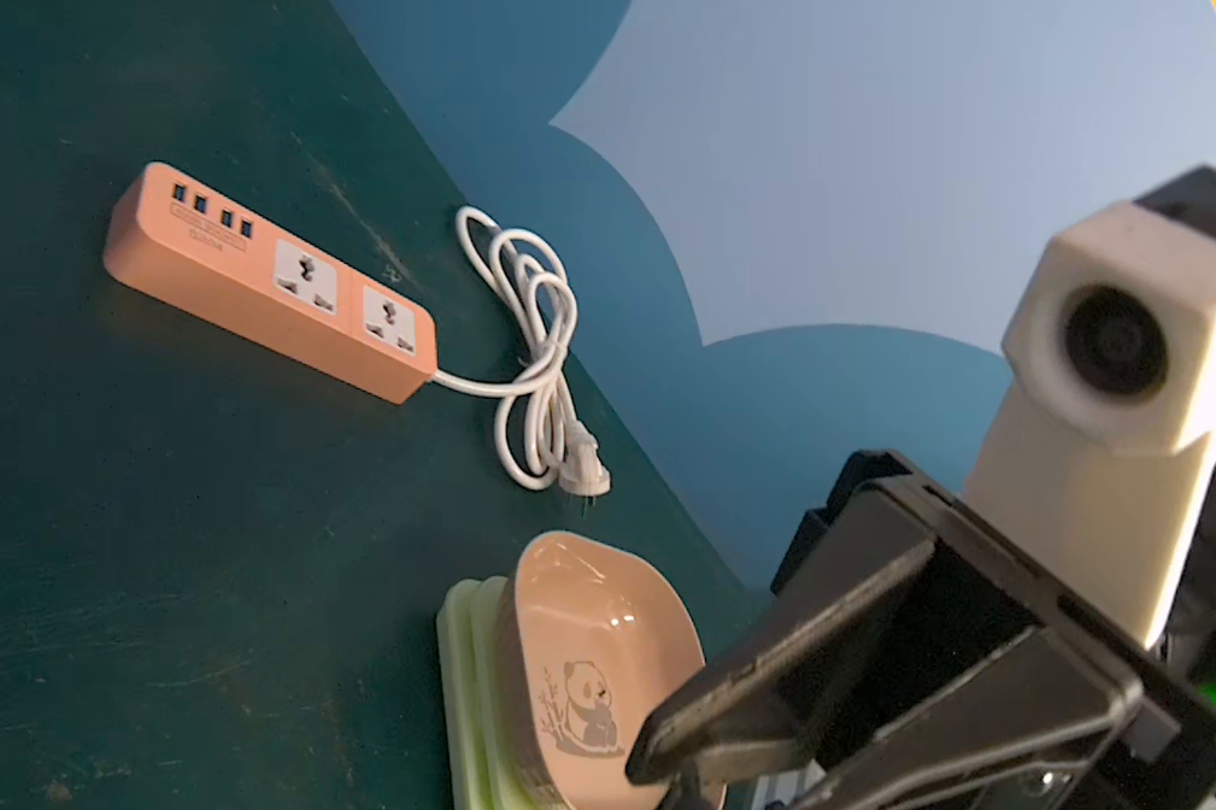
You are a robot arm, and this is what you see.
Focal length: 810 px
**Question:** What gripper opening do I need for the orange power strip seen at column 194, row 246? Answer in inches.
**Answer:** 2.1 in

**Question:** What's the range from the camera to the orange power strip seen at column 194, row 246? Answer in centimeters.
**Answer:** 35.9 cm

